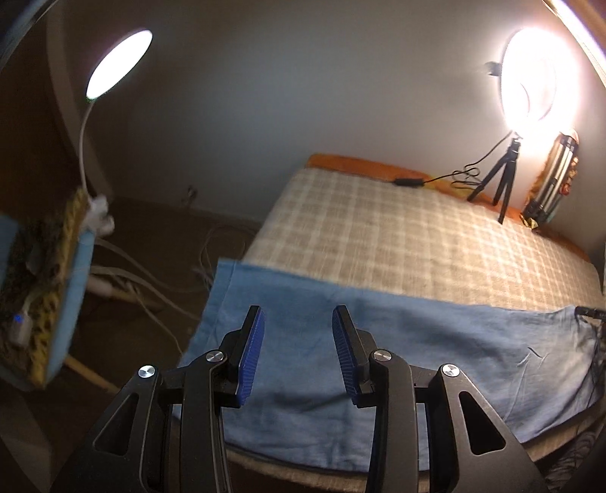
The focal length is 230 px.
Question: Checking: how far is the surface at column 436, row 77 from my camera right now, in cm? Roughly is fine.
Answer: Around 29 centimetres.

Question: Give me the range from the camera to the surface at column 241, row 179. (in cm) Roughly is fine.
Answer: The depth is 63 centimetres.

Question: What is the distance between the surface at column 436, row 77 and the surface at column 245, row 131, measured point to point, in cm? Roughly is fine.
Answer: Roughly 44 centimetres in a straight line.

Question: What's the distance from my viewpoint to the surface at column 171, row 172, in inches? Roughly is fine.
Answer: That's 27 inches.

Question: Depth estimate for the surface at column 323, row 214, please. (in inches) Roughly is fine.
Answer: I'd estimate 15 inches.

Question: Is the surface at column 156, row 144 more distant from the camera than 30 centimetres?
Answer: yes

